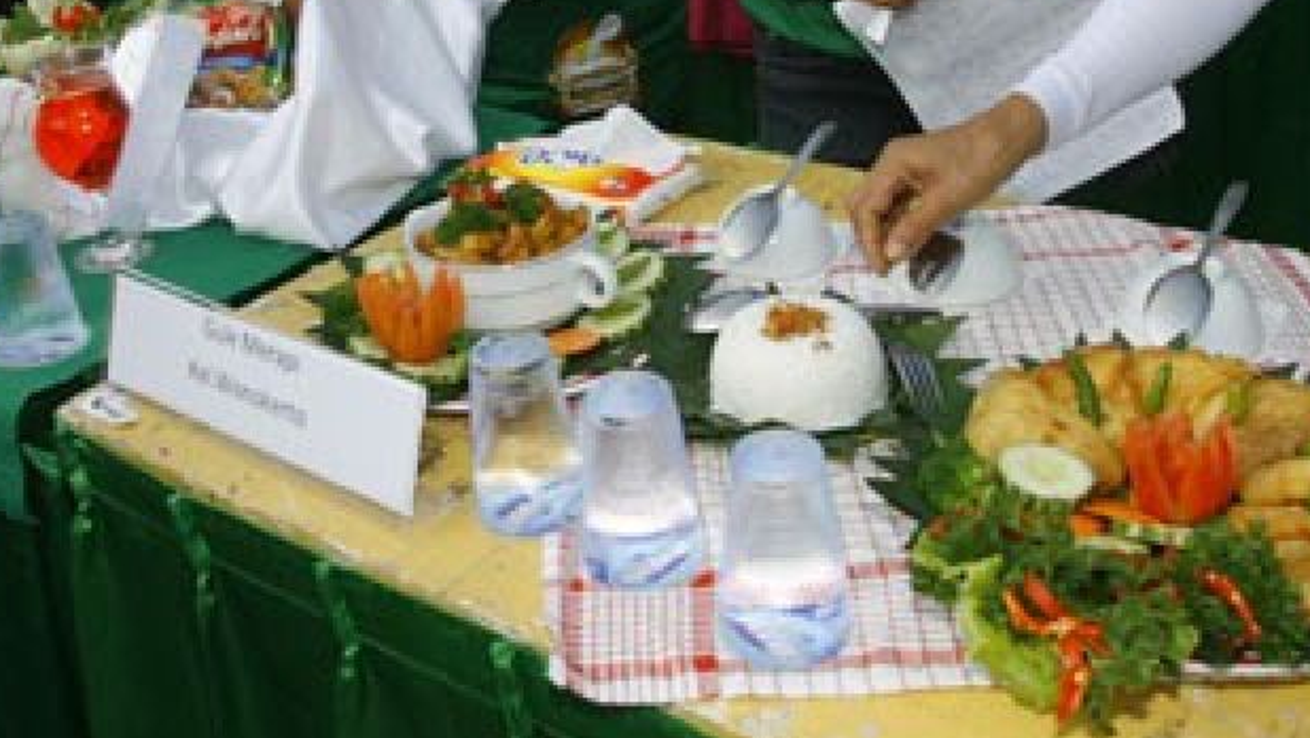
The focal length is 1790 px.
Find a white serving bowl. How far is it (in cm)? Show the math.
Position in the image: (522, 280)
Edges: (408, 251), (615, 295)
Apparent span = sqrt((615 - 408)**2 + (295 - 251)**2) = 212 px
Real span ~ 15.7 cm
Depth = focal length * real span / apparent span = 1790 * 15.7 / 212 = 132.6 cm
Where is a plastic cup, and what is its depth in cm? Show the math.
Position in the image: (781, 556)
Edges: (779, 429), (783, 666)
Apparent span = sqrt((783 - 779)**2 + (666 - 429)**2) = 237 px
Real span ~ 13.1 cm
Depth = focal length * real span / apparent span = 1790 * 13.1 / 237 = 98.9 cm
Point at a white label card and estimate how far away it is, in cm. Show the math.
Position in the image: (270, 391)
Edges: (115, 317), (420, 461)
Apparent span = sqrt((420 - 115)**2 + (461 - 317)**2) = 337 px
Real span ~ 22.5 cm
Depth = focal length * real span / apparent span = 1790 * 22.5 / 337 = 119.5 cm
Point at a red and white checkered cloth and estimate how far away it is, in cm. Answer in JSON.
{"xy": [872, 531], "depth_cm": 107.7}
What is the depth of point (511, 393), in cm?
111.5
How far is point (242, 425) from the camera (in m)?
1.21
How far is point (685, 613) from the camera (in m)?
1.02
